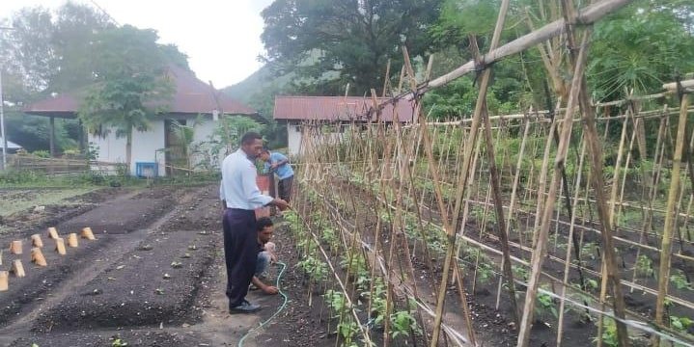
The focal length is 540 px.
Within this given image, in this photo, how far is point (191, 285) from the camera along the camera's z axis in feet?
19.2

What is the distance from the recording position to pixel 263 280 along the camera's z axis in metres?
6.15

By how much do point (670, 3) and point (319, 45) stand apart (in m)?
20.5

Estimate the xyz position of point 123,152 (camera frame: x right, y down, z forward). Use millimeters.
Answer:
(-8725, -809, 21062)

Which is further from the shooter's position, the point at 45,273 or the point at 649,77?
the point at 649,77

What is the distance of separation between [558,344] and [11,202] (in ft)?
48.1

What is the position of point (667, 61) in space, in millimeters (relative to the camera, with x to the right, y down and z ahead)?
(4631, -1625, 7812)

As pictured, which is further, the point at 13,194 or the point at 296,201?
the point at 13,194

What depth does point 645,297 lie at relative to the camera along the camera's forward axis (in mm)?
4945

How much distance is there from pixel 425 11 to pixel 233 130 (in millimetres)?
12157

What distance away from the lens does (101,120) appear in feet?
59.3

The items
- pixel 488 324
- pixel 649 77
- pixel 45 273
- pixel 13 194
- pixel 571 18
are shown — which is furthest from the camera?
pixel 13 194

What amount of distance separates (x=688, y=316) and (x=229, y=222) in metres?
4.08

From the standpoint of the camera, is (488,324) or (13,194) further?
(13,194)

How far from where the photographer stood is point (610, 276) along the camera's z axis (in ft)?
5.61

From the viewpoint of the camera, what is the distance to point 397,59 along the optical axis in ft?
85.5

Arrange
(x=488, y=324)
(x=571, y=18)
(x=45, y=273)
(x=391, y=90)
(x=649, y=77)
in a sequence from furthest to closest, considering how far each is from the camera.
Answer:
(x=649, y=77) → (x=45, y=273) → (x=488, y=324) → (x=391, y=90) → (x=571, y=18)

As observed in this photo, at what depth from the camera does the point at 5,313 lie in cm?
520

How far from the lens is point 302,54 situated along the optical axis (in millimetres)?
28500

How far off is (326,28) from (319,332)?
974 inches

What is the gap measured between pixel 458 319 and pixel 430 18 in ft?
76.3

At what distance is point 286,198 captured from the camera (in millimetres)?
10000

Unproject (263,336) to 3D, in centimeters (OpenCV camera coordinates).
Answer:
(-71, 138, 457)
